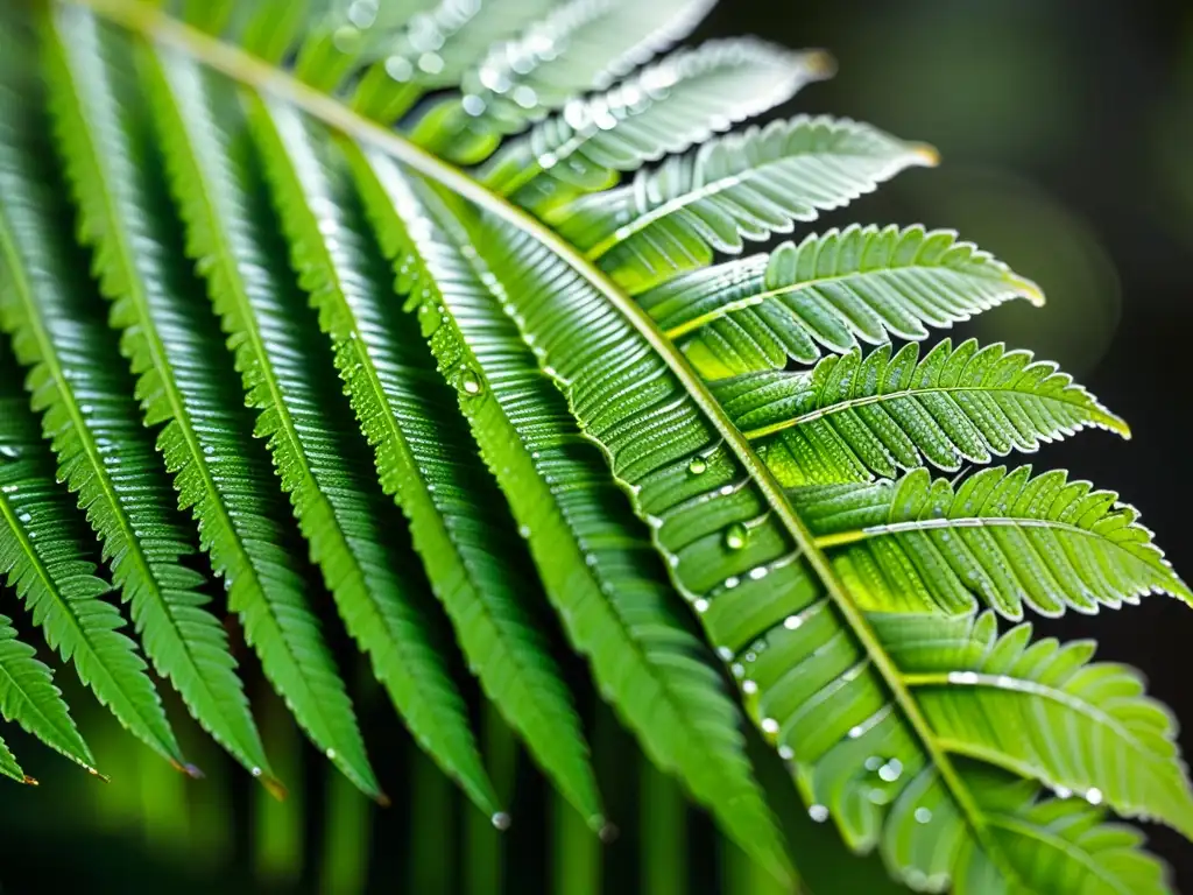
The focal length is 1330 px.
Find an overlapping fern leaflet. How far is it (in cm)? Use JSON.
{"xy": [305, 411], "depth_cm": 13.7}
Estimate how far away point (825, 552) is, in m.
0.124
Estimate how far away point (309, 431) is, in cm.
13.6
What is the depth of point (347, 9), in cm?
19.0
